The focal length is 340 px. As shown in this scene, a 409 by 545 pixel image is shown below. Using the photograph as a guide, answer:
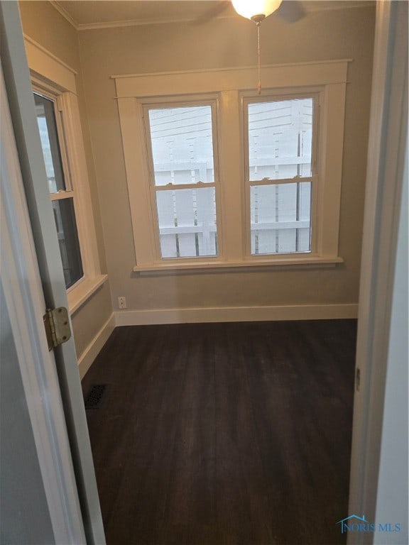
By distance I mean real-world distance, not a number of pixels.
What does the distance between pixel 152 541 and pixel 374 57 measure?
5.79 feet

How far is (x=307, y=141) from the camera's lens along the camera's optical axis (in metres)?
3.00

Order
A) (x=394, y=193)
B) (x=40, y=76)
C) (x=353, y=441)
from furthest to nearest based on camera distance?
(x=40, y=76) > (x=353, y=441) > (x=394, y=193)

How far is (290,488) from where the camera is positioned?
1563mm

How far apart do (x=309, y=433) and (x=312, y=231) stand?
1876 millimetres

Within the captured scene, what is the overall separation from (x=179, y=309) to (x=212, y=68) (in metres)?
2.16

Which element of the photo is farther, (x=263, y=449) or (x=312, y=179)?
(x=312, y=179)

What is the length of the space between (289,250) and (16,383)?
2.86 metres

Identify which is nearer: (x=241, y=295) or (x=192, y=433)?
(x=192, y=433)

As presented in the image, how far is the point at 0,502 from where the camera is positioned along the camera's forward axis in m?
0.66

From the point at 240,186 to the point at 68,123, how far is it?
149 cm

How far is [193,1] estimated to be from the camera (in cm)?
249

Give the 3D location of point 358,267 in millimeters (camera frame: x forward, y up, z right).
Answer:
(3188, 43, 1448)

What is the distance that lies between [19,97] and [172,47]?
8.45 feet

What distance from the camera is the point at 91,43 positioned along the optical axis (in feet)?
9.20

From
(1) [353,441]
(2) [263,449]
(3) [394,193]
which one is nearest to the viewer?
(3) [394,193]

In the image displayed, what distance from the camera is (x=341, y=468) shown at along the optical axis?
165 cm

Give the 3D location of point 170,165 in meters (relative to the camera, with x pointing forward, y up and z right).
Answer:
(3.09, 0.97, -0.31)

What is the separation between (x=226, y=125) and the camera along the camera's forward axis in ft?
9.57

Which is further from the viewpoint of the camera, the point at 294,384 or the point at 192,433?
the point at 294,384

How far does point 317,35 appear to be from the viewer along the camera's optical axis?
2736 mm

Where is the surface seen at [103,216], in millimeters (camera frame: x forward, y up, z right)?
(3176, 521, -945)

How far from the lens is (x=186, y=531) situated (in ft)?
4.61
